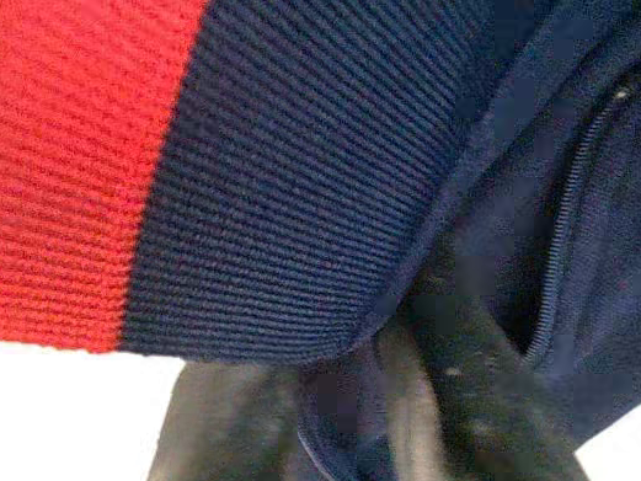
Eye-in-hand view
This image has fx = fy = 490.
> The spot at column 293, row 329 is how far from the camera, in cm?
6 cm
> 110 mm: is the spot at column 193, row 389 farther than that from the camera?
no
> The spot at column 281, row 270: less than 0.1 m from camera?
yes
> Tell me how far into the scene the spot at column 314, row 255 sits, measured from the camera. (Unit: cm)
6 cm
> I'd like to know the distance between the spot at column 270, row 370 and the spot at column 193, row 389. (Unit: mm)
10 mm
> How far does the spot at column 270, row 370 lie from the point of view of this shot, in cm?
6 cm
